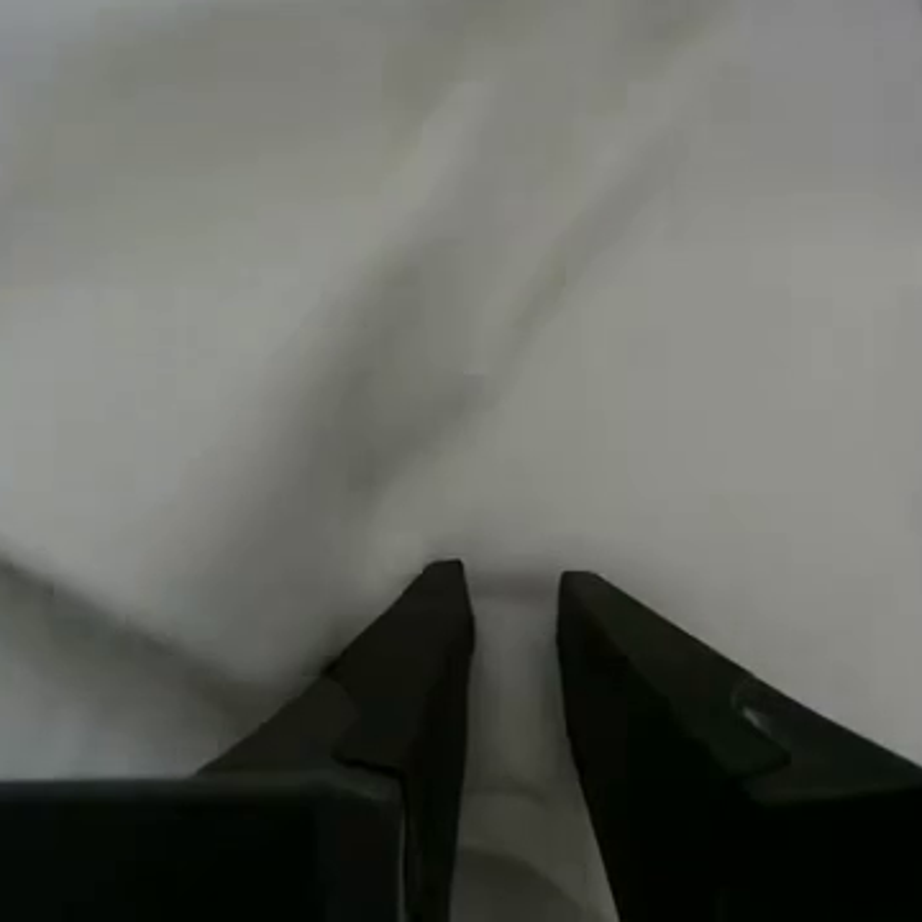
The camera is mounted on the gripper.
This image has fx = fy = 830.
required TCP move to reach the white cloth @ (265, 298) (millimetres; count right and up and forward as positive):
-32, 39, 14
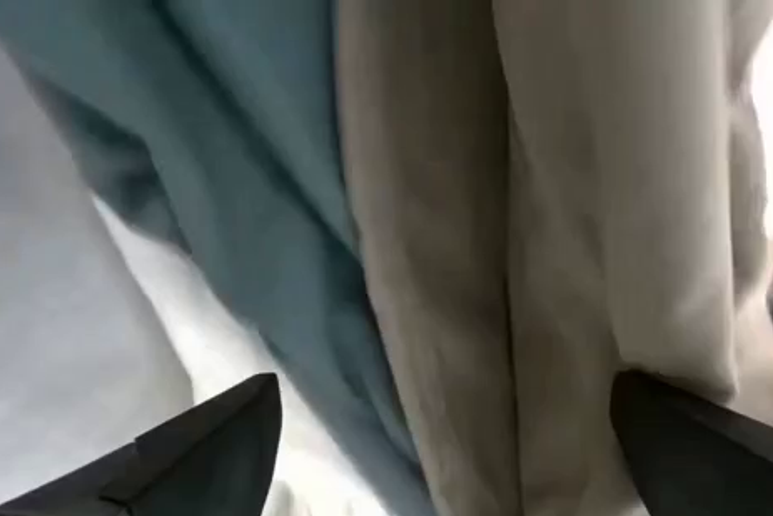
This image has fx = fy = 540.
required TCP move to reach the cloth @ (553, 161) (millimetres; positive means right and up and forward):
17, 47, -1
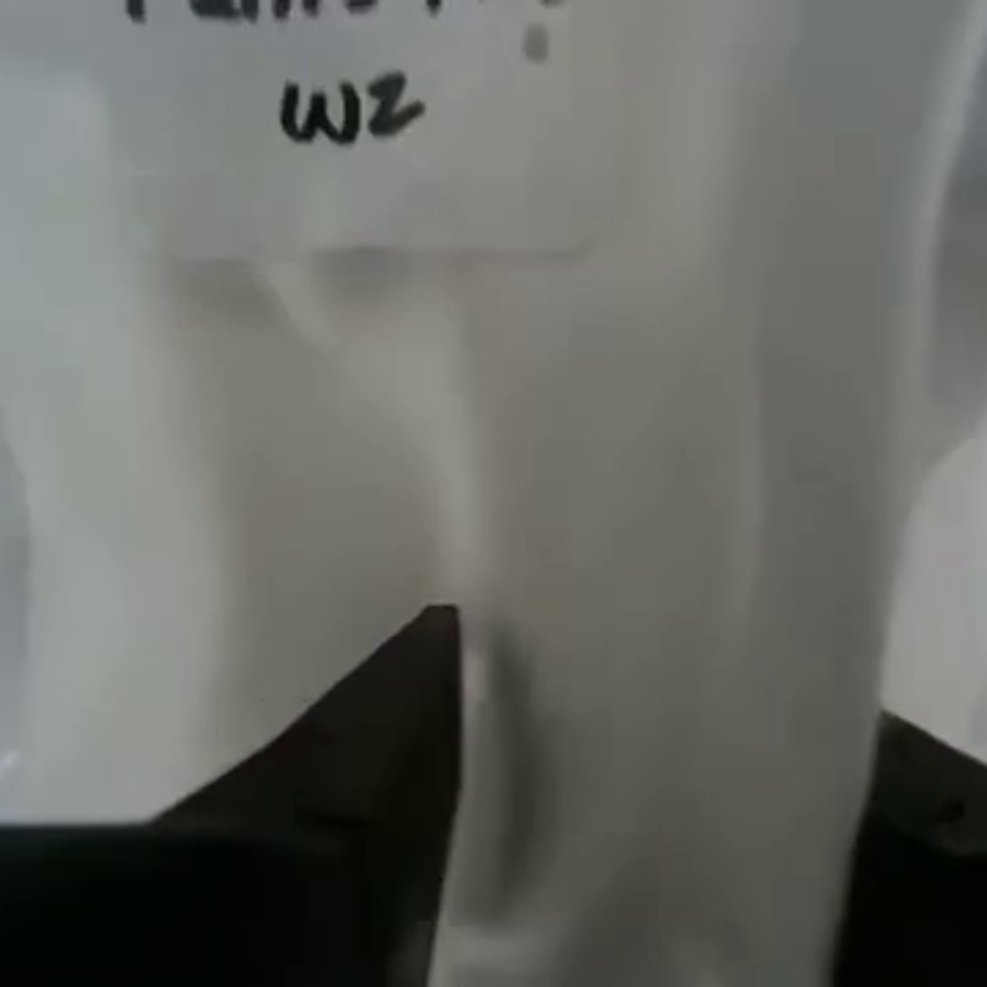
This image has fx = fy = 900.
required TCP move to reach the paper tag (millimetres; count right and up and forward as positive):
-33, 61, 43
